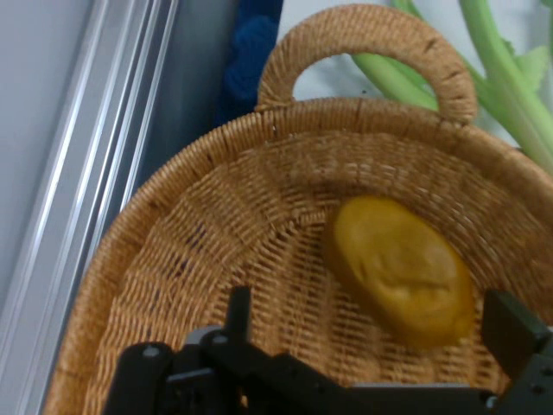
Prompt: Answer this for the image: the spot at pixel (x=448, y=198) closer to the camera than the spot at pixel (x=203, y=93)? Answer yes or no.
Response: yes

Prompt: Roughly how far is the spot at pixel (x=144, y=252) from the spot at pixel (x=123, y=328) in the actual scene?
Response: 44 millimetres

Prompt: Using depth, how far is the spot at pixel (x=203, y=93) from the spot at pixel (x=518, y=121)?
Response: 501 millimetres

